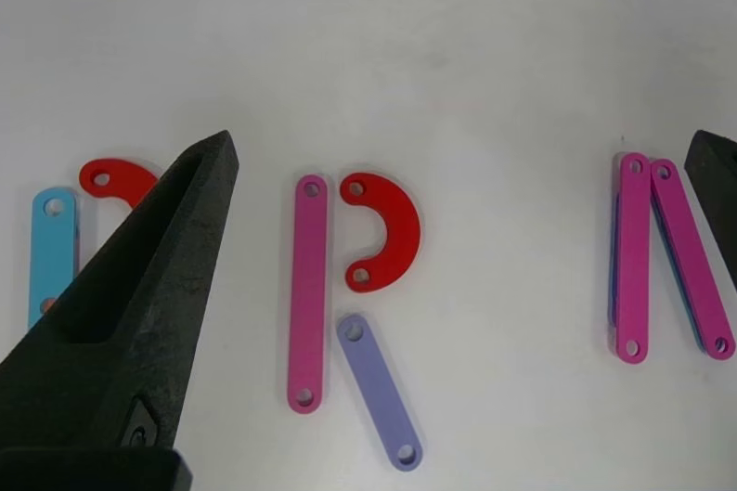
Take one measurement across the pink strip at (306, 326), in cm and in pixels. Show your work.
Actual size ≈ 12.9 cm
Edge pixels: (303, 413), (313, 175)
Size in pixels = √((313 - 303)² + (413 - 175)²) = 238 px
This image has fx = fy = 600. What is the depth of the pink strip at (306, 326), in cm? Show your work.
Depth = focal length · actual size / size in pixels = 600 · 12.9 / 238 = 32.5 cm
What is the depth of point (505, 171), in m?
0.376
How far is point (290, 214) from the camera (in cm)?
34.3
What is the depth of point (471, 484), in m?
0.328
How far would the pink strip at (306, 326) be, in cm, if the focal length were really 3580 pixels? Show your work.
Depth = focal length · actual size / size in pixels = 3580 · 12.9 / 238 = 194.0 cm
